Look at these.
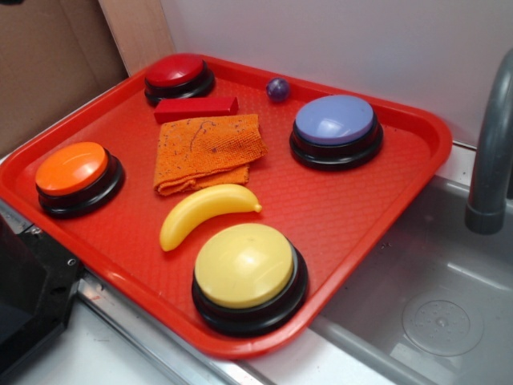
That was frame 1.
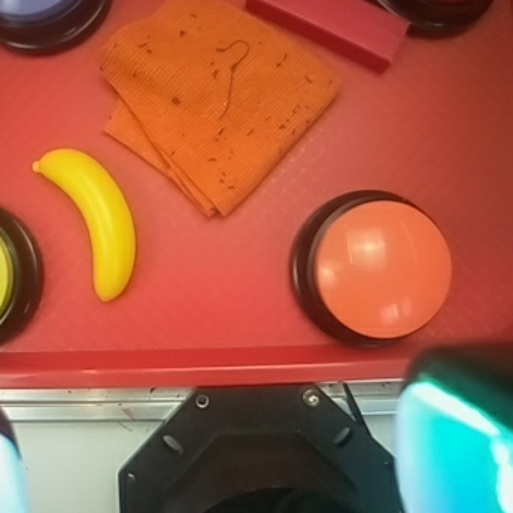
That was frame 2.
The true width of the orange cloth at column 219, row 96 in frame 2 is 10.9 centimetres.
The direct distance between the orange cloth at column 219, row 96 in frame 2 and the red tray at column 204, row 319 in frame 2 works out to 12.4 centimetres.
